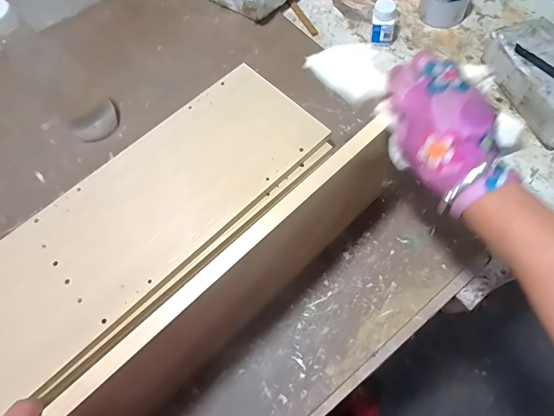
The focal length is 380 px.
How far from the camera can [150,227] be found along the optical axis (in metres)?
0.52

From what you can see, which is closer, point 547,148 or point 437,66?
point 437,66

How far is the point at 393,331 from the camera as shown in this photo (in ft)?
1.54

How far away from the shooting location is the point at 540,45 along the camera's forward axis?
553 millimetres

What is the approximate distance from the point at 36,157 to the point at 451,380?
1.26m

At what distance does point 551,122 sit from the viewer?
0.52 m

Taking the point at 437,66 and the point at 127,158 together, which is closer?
the point at 437,66

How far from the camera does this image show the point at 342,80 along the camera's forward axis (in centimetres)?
35.3

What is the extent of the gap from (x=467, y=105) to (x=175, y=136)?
41.0 centimetres

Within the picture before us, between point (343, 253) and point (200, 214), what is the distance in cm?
19.5

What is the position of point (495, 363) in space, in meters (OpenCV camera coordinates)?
(0.715, 0.505, 1.248)

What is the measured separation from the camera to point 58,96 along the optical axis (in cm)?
62.1

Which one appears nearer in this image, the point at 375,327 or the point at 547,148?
the point at 375,327

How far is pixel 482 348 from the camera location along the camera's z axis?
4.241ft

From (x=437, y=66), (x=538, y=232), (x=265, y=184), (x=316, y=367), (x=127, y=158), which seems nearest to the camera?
(x=538, y=232)

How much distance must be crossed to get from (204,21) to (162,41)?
90 millimetres

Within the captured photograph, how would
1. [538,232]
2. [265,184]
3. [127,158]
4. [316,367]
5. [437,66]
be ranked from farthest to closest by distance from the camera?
[127,158] → [265,184] → [316,367] → [437,66] → [538,232]

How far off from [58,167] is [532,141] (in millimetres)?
743

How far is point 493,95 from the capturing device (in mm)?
609

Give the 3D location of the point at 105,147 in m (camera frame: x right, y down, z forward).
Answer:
(-0.277, -0.101, 0.640)

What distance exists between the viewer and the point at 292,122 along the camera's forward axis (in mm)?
553

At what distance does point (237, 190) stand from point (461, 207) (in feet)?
0.98

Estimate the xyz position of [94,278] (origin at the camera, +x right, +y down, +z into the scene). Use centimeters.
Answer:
(-22.5, 8.5, 50.6)
